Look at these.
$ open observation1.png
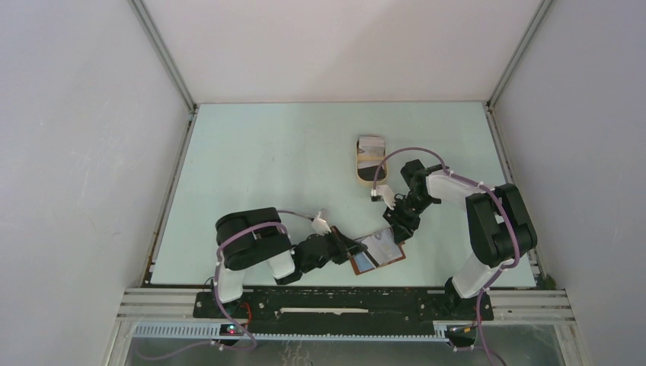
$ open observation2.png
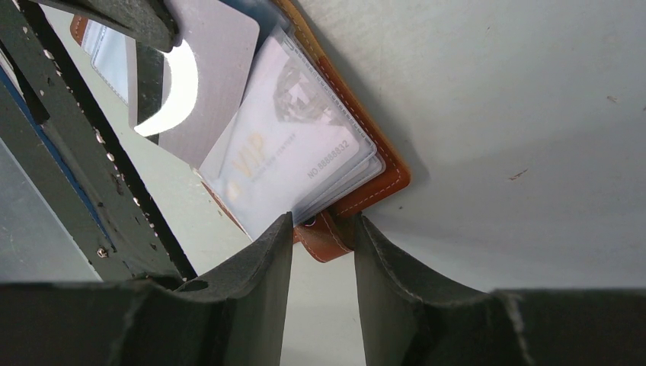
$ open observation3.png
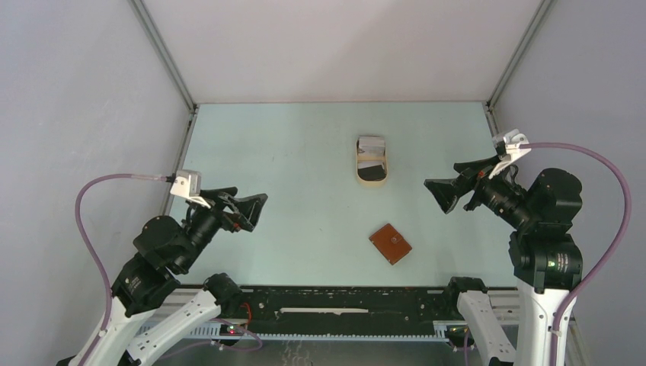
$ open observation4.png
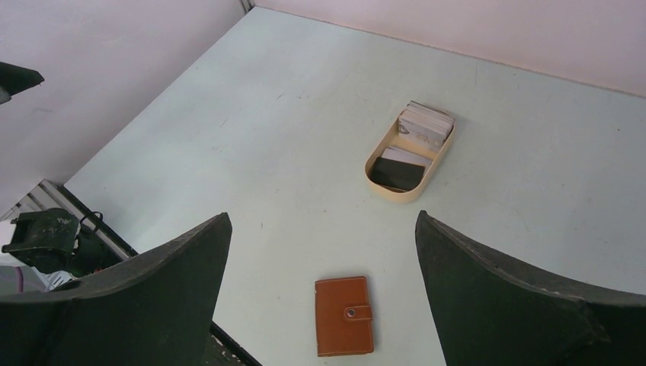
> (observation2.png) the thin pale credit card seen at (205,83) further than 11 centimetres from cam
Yes
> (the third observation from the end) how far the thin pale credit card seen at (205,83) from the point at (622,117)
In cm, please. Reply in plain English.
Somewhere around 14.5 centimetres.
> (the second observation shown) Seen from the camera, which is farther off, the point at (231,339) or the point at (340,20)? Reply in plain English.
The farther one is the point at (340,20).
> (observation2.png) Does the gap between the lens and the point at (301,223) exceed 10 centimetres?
Yes
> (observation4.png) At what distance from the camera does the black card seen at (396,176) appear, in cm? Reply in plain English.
Around 56.2 centimetres.
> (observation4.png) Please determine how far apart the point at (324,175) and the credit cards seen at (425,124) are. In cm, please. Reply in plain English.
approx 20.0 centimetres
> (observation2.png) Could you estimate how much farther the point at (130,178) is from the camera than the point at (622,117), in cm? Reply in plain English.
About 12.2 centimetres.
